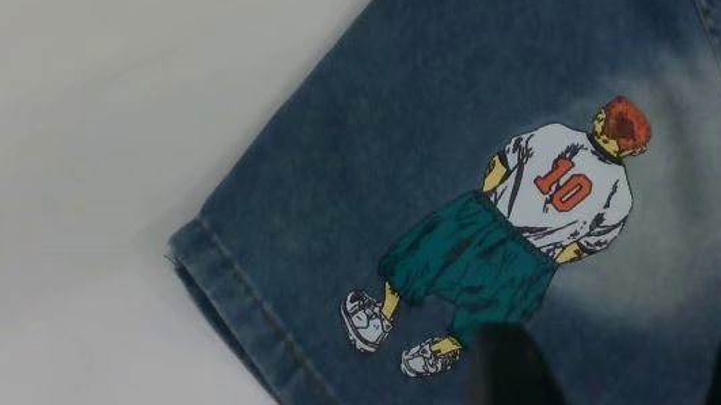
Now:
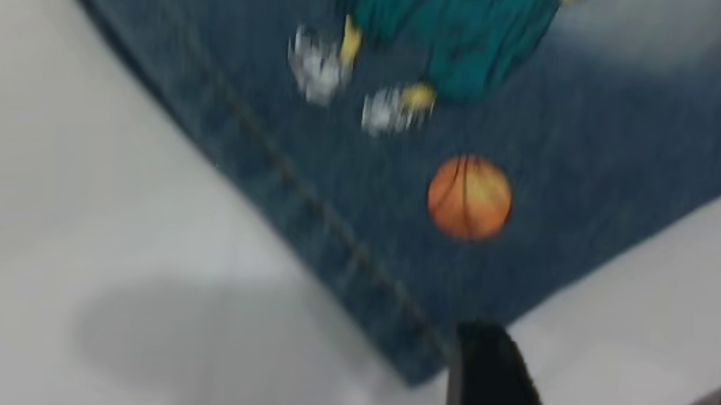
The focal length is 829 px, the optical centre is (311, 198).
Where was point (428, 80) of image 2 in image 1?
[453, 333]
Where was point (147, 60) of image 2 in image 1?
[232, 327]
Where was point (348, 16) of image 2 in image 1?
[387, 283]
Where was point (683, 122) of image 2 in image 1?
[666, 364]
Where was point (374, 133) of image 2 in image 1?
[412, 376]
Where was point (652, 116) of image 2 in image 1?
[639, 359]
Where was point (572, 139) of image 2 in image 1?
[574, 380]
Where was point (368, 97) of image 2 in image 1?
[406, 348]
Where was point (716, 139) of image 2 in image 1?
[694, 378]
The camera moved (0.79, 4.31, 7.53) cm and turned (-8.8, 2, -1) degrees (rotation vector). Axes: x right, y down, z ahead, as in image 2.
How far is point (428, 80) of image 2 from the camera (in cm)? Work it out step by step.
Same point in image 1: (453, 333)
Lens distortion: small
Without the rotation = (453, 333) rotated by (8.8, -2, 1) degrees = (420, 206)
Disparity in y = 206 − 80 = 126 px
Pixels from centre = 206 − 198 = 8 px
Depth = (focal length × move down − pixels from centre × move ahead) / disparity = (829 × 4.31 − 8 × 7.53) / 126 = (3572.99 − 60.24) / 126 = 3512.75 / 126 = 27.9 cm
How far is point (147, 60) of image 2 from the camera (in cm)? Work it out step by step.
Same point in image 1: (232, 327)
Lens distortion: small
Without the rotation = (232, 327) rotated by (8.8, -2, 1) degrees = (203, 197)
Disparity in y = 197 − 60 = 137 px
Pixels from centre = 197 − 198 = -1 px
Depth = (focal length × move down − pixels from centre × move ahead) / disparity = (829 × 4.31 − (-1) × 7.53) / 137 = (3572.99 − (-7.53)) / 137 = 3580.52 / 137 = 26.1 cm
